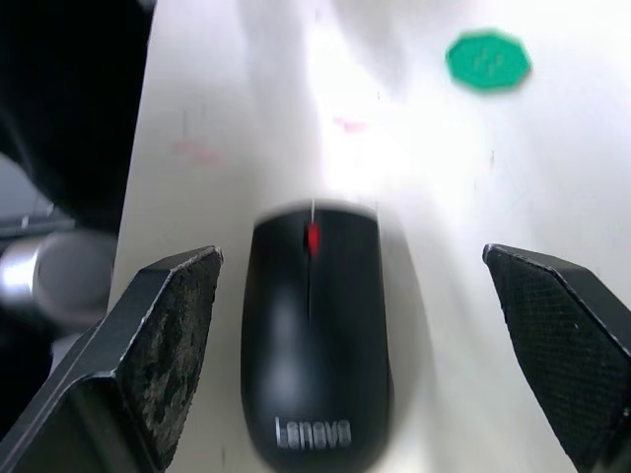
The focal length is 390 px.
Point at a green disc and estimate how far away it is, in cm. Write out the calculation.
Position in the image: (486, 61)
Endpoints: (449, 67), (526, 54)
Apparent size = √((526 - 449)² + (67 - 54)²) = 78 px
Real size ≈ 4.3 cm
Depth = focal length × real size / apparent size = 390 × 4.3 / 78 = 21.5 cm
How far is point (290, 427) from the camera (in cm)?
13.0
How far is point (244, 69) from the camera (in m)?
0.235
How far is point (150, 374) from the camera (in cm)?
6.3
